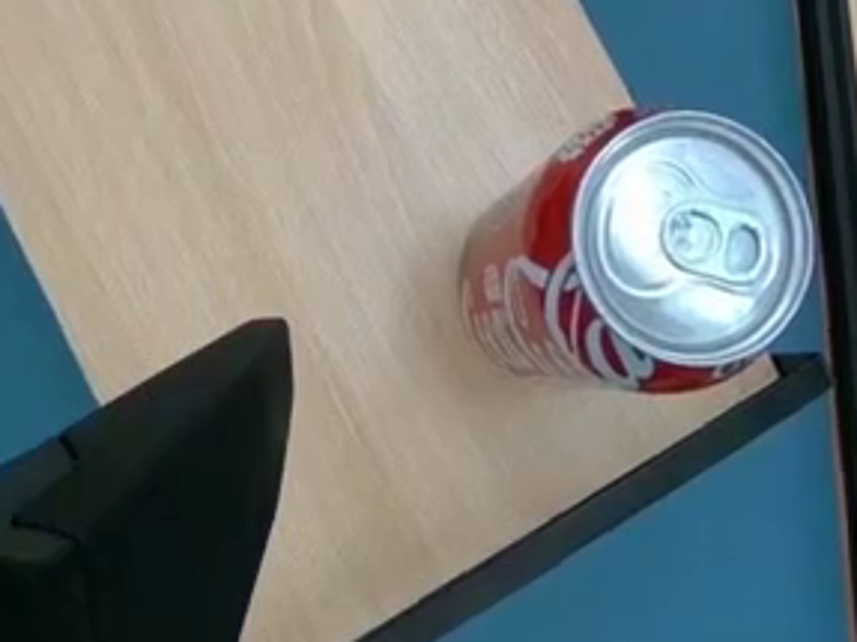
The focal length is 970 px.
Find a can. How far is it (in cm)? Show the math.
Pixel: (637, 261)
Edges: (636, 108), (636, 389)
Size in pixels = 389 - 108 = 281 px
Physical size: about 6.0 cm
Distance = focal length * physical size / size in pixels = 970 * 6.0 / 281 = 20.7 cm
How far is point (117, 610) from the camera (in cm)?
6.7
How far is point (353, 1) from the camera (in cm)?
32.0
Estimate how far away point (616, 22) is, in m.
0.482
